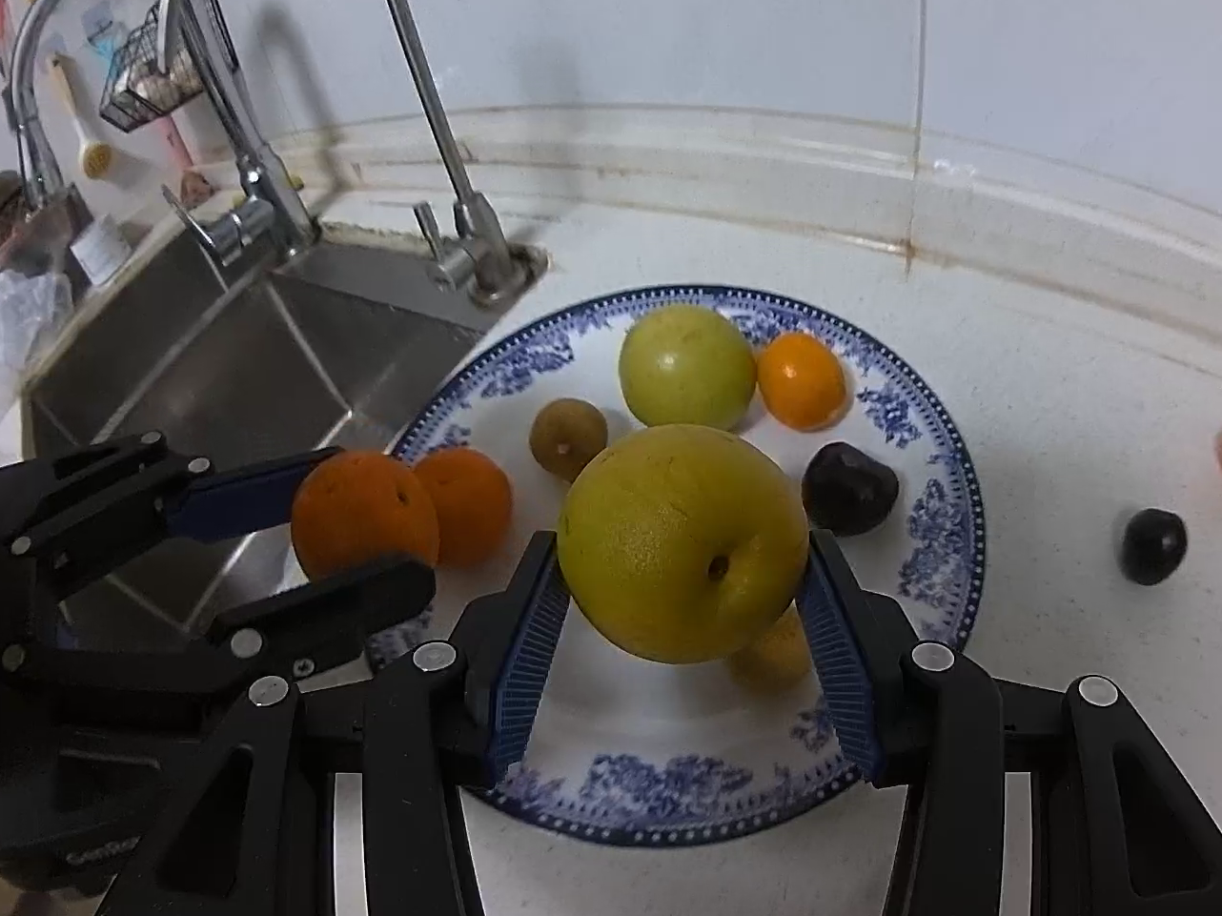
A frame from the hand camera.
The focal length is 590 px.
the big yellow pear-like fruit at column 681, row 532_width (centimeters): 4.5
the orange at column 803, row 381 physical width (centimeters): 3.0
depth reading for the plate at column 643, row 752 (centimeters): 13.9
